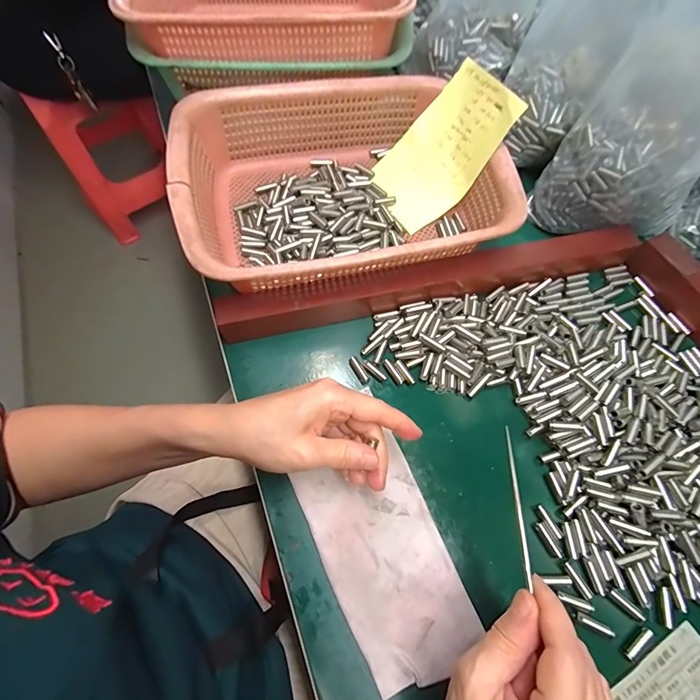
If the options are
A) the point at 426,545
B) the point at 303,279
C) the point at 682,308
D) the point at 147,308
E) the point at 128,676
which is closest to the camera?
the point at 128,676

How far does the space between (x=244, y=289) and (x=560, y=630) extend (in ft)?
0.977

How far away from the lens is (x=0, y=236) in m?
1.434

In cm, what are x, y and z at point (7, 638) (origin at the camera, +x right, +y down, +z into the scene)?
(-14.3, 12.1, 15.7)

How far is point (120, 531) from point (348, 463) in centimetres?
30.1

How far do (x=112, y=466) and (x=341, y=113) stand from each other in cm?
39.2

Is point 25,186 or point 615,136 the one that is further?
point 25,186

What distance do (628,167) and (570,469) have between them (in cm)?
26.0

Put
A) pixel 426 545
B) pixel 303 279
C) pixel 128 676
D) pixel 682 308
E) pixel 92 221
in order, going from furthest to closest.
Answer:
pixel 92 221 > pixel 682 308 > pixel 303 279 > pixel 426 545 > pixel 128 676

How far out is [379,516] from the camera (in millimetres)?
282

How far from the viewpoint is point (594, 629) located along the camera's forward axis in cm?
25.3

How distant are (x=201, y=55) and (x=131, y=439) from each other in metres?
0.373

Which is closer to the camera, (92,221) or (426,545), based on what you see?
(426,545)

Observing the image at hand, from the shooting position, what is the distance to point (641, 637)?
254 millimetres

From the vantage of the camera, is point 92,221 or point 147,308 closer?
point 92,221

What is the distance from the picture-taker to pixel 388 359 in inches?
13.29

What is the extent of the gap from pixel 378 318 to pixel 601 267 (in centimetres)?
24.1

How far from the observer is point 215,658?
30.7 cm

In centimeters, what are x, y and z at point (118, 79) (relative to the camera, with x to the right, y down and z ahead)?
(-55.8, -65.2, 90.8)

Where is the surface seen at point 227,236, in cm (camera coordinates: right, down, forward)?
(-12.2, -11.3, 37.4)

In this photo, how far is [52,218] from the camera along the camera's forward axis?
122.5cm

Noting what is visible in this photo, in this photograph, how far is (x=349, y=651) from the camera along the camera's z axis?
249 mm

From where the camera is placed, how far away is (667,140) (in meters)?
0.329
